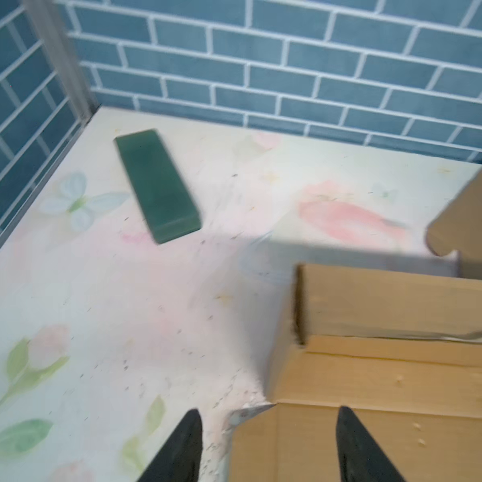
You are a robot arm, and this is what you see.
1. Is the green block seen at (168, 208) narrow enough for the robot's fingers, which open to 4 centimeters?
no
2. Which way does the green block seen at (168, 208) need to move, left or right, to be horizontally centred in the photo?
right
